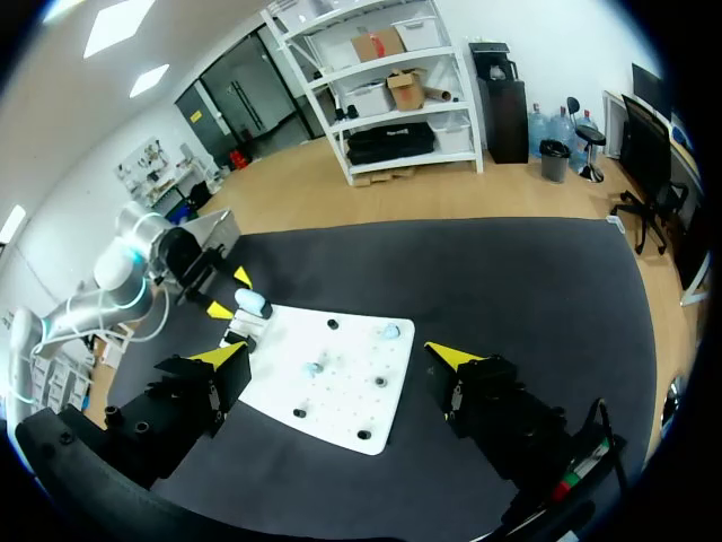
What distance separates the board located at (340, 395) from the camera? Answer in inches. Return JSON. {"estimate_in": 9.4}
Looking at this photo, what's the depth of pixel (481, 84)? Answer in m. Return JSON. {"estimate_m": 1.232}
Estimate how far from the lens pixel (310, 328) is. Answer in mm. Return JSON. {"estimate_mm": 316}
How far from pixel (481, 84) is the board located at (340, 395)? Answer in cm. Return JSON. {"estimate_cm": 211.7}
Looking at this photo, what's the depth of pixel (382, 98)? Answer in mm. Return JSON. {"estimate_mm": 1356}
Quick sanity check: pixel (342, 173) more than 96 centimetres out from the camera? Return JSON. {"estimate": true}
